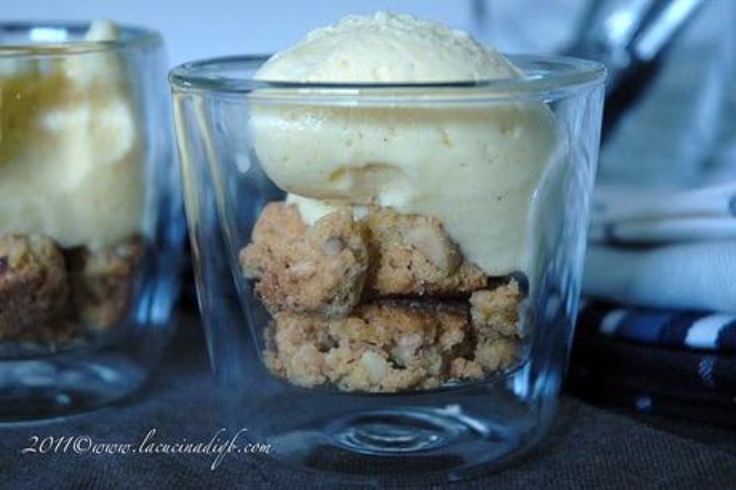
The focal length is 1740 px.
closer to camera (the glass rim near (495, 87) vs the glass base near (396, 431)): the glass rim
breadth of the dessert in glass near (388, 240): 3.3 inches
the pale yellow ice cream scoop near (410, 138) len: 2.1 inches
the dessert in glass near (388, 240) depth estimate: 12.2 inches
range to the pale yellow ice cream scoop near (410, 138): 11.9 inches
